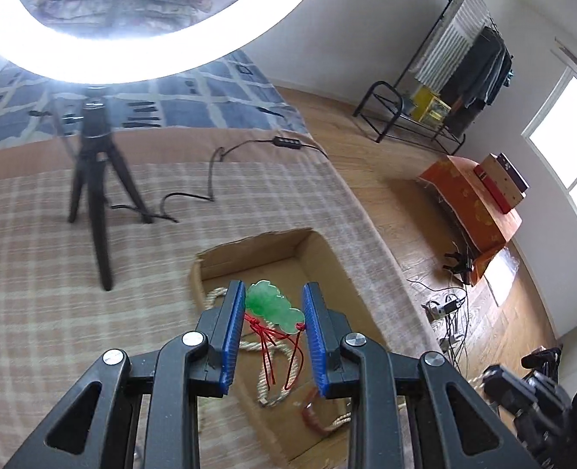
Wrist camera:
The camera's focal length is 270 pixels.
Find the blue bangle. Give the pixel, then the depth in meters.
no blue bangle visible
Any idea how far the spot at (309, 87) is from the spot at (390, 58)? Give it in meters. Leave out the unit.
0.769
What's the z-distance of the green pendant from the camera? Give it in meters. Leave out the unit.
0.123
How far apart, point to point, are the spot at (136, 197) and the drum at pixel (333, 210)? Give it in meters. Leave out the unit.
not found
